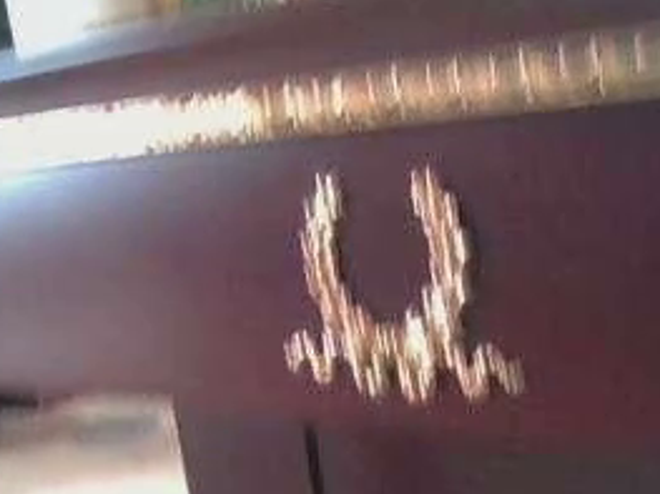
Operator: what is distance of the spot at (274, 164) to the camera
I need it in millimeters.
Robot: 359
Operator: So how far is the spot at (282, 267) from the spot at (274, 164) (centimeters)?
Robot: 3.8
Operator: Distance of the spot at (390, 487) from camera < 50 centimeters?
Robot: No
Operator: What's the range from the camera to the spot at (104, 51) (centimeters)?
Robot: 38.5
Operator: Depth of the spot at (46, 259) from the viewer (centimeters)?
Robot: 44.9
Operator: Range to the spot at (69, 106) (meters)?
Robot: 0.412
